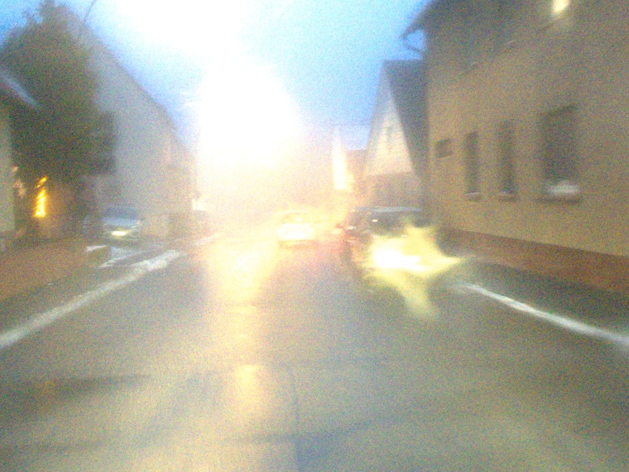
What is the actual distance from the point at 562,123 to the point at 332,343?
7508 mm

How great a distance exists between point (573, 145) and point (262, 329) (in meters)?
6.79

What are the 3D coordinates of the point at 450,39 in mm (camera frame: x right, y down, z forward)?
(3705, -5111, 21332)

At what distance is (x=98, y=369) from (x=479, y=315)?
5527mm

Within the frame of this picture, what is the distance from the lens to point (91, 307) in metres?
13.9

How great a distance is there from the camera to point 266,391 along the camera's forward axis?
23.6 feet

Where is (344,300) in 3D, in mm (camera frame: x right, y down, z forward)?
(522, 1056, 13580)

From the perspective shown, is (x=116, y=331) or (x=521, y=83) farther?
(x=521, y=83)

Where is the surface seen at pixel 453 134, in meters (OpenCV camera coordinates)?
(3.79, -2.64, 21.36)

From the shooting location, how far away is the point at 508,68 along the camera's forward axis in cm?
1668

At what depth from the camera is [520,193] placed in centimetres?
1627

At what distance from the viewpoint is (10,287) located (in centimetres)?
1435

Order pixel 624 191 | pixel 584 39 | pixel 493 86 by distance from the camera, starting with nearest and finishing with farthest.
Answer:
pixel 624 191
pixel 584 39
pixel 493 86

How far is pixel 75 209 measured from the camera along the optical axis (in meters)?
21.5

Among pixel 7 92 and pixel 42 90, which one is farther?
pixel 42 90

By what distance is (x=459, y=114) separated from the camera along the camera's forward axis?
811 inches

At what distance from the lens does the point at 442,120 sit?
22357mm

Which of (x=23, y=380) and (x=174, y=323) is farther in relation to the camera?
(x=174, y=323)

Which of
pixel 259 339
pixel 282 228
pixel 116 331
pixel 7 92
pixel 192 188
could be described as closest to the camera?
pixel 259 339

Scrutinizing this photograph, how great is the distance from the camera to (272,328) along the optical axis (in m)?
10.4

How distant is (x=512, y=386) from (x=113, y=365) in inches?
161

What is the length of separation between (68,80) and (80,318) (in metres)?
8.61

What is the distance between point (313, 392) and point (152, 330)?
460 cm
